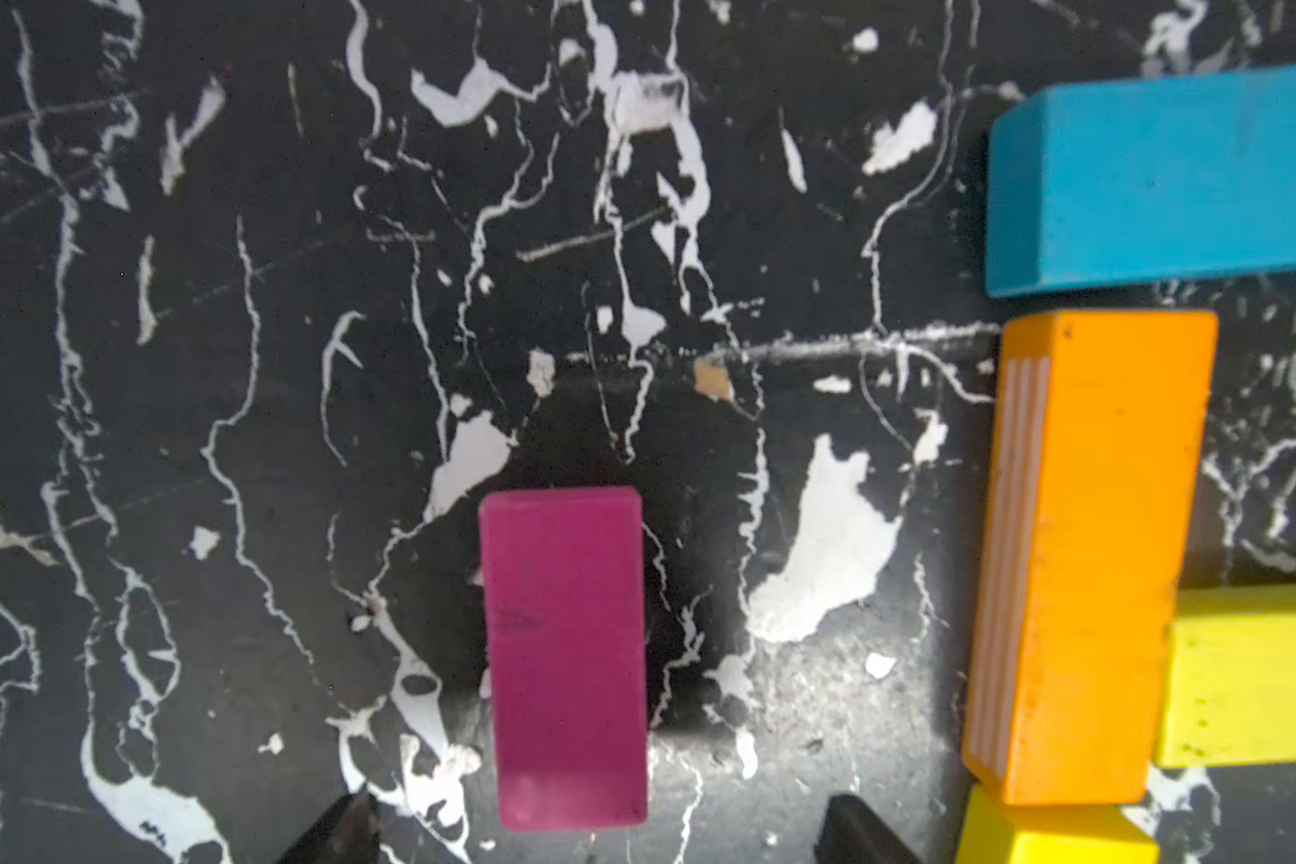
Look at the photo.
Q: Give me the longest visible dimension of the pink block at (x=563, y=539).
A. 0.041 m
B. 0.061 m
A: B. 0.061 m
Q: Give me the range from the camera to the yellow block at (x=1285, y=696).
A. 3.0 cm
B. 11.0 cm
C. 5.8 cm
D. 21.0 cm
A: B. 11.0 cm
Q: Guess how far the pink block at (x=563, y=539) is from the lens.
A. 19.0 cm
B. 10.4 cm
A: B. 10.4 cm
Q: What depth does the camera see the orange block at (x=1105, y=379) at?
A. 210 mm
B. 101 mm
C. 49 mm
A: B. 101 mm
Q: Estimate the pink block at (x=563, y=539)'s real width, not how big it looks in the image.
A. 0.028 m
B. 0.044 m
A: A. 0.028 m
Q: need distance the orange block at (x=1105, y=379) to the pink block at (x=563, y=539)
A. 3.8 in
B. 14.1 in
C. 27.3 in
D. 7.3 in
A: A. 3.8 in
